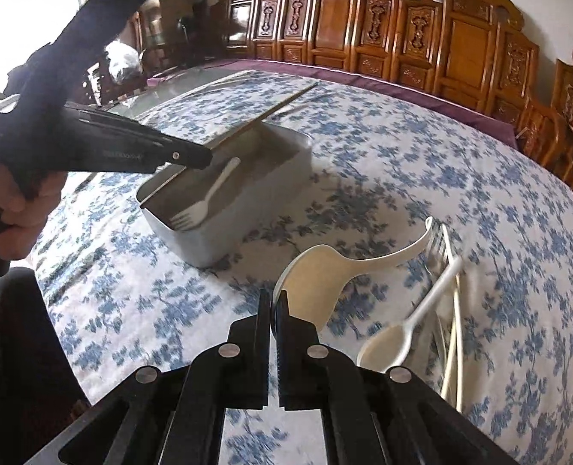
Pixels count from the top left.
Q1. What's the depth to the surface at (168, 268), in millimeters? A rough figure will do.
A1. around 256mm

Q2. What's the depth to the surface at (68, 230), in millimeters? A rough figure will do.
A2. around 301mm

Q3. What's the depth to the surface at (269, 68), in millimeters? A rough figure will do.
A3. around 1200mm

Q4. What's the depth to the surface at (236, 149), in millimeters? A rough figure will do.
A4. around 363mm

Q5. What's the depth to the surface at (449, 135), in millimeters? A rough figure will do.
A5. around 445mm

